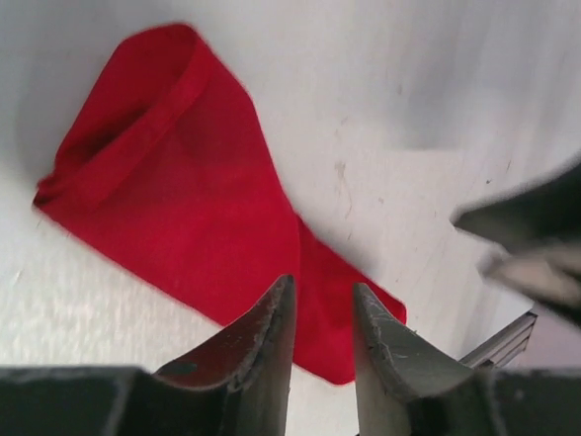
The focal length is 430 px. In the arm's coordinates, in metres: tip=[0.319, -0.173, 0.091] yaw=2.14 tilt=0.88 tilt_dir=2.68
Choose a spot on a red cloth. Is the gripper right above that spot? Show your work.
Red cloth: pixel (162, 190)
Spot straight below the gripper: (215, 232)
Error right in the picture ≈ -0.022 m
Error up in the picture ≈ 0.027 m
Picture right, in the arm's axes = (cos(yaw), sin(yaw)) = (cos(2.14), sin(2.14)) = (-0.539, 0.842)
Picture up, in the arm's axes = (-sin(yaw), cos(yaw)) = (-0.842, -0.539)
Move = error right × picture right + error up × picture up = -0.022 × (-0.539, 0.842) + 0.027 × (-0.842, -0.539) = (-0.011, -0.033) m
Goal = tip + move = (0.319, -0.173) + (-0.011, -0.033) = (0.308, -0.206) m
Distance to move = √((-0.011)² + (-0.033)²) = 0.035 m
Lined up (within 0.02 m)? 0.035 ≥ 0.02, so no
